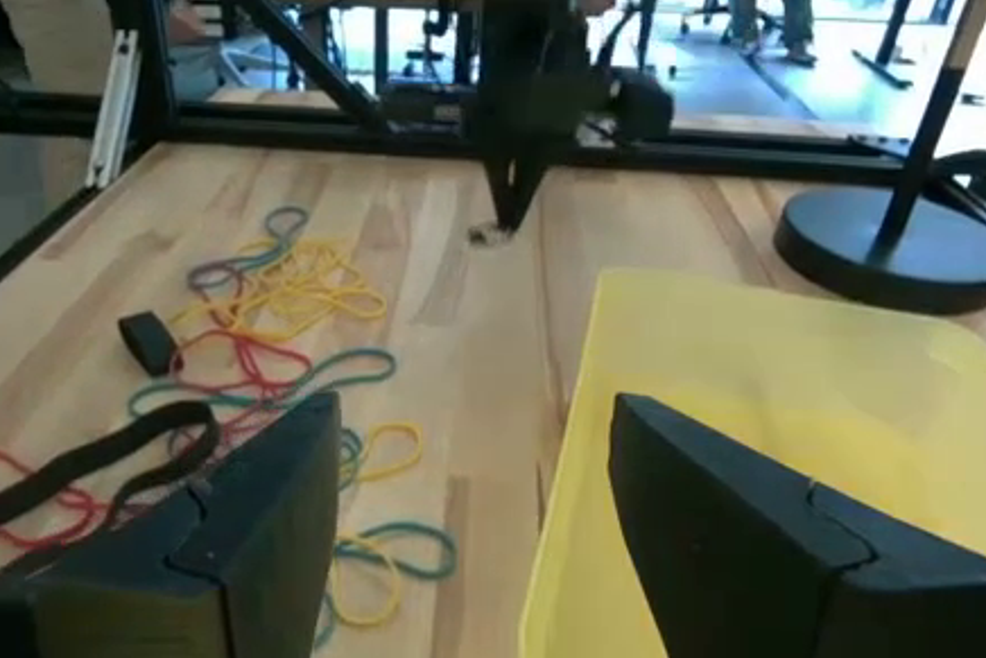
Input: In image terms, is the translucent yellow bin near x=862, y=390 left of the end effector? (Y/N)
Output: N
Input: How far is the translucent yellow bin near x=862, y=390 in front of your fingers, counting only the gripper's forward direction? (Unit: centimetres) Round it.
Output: 26 centimetres or so.
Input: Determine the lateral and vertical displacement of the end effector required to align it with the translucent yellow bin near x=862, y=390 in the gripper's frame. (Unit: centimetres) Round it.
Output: Move 23 centimetres right and 13 centimetres down.
